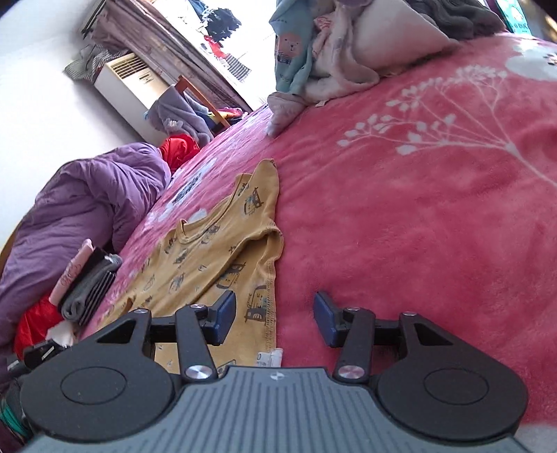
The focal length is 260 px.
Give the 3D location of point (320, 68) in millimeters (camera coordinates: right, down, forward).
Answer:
(84, -307, 403)

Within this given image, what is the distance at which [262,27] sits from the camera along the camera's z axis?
265.5 cm

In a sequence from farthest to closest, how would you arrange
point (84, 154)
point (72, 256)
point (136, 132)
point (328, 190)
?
point (136, 132), point (84, 154), point (72, 256), point (328, 190)

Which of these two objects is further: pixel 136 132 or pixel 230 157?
pixel 136 132

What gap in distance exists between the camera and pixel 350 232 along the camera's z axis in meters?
0.17

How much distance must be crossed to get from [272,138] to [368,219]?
1.068 feet

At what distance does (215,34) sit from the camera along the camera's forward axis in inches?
79.46

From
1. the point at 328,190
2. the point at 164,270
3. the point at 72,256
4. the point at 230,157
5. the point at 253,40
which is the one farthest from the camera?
the point at 253,40

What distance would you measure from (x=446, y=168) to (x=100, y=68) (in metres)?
2.56

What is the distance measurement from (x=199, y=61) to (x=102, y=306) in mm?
2189

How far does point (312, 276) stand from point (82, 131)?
2.30 metres

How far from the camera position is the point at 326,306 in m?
0.11

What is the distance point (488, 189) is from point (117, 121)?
254.8 centimetres

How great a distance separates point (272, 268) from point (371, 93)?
0.919ft

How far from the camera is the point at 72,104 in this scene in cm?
149.4

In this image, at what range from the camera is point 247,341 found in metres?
0.17

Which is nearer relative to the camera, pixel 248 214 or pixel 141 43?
pixel 248 214

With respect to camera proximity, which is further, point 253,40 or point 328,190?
point 253,40

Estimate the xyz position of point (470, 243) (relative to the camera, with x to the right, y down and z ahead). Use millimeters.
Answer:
(97, 4, 102)

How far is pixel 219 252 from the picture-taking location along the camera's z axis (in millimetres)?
279

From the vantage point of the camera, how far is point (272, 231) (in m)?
0.23

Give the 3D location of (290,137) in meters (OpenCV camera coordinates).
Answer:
(0.023, -0.150, 0.381)

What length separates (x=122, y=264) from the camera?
0.67m
